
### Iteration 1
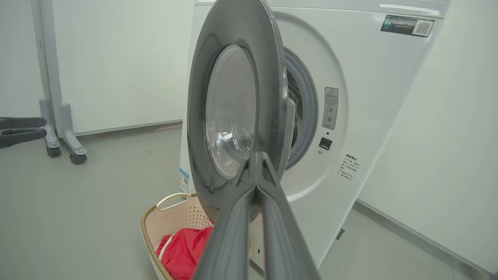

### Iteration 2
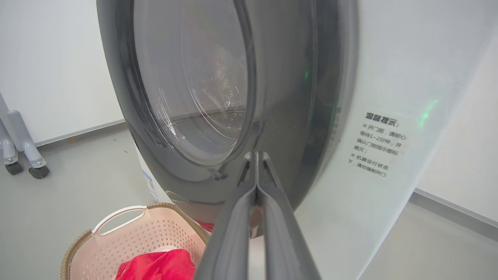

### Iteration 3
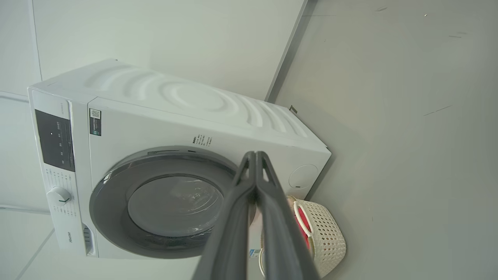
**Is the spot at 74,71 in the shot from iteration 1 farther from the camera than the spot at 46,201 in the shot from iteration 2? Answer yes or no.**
Yes

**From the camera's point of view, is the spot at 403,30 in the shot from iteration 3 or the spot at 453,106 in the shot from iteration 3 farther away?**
spot at 403,30 in the shot from iteration 3

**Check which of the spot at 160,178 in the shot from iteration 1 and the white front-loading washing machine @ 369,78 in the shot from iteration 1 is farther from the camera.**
spot at 160,178 in the shot from iteration 1

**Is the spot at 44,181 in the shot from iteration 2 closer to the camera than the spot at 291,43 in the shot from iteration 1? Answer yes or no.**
No

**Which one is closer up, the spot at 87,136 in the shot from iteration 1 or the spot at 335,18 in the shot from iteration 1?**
spot at 335,18 in the shot from iteration 1

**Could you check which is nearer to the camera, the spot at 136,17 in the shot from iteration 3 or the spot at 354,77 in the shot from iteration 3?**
spot at 354,77 in the shot from iteration 3

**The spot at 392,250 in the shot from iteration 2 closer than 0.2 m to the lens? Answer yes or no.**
No

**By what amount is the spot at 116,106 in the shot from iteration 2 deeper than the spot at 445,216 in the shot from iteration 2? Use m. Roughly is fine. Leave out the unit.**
0.42

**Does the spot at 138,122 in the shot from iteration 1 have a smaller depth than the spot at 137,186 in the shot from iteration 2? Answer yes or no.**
No

